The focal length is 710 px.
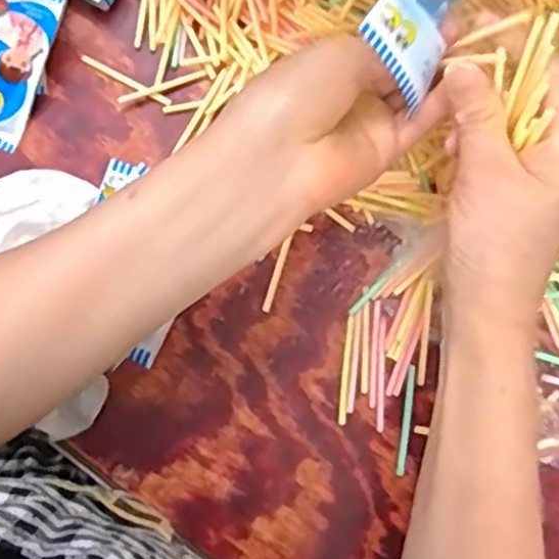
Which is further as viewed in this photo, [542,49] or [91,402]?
[91,402]

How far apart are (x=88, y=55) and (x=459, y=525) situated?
341 millimetres

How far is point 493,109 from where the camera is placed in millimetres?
304

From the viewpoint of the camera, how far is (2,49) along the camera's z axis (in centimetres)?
41.1

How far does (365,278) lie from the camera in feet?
1.411

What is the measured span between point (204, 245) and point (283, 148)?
0.053m

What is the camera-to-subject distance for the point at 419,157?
417mm

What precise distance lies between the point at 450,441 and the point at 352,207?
162 millimetres

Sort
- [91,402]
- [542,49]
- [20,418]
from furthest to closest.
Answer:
1. [91,402]
2. [20,418]
3. [542,49]

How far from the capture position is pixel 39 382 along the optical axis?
30.9 centimetres

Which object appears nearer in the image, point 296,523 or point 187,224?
point 187,224

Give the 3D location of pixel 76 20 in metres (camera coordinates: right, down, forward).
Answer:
(-0.132, -0.168, 0.442)

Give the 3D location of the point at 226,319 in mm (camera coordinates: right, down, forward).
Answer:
(-32, 23, 428)

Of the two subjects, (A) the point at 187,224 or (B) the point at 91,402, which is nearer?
(A) the point at 187,224

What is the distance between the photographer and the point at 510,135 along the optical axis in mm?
310

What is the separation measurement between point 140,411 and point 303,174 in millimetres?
196

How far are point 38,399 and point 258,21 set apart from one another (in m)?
0.262

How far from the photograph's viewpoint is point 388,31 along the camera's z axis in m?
0.300

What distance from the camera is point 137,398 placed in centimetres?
42.2

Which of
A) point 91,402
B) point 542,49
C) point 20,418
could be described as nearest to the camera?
point 542,49

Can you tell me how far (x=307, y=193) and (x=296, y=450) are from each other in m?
0.179

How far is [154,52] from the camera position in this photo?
44.1 cm

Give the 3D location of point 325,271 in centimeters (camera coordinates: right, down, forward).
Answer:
(2.8, -0.6, 43.0)
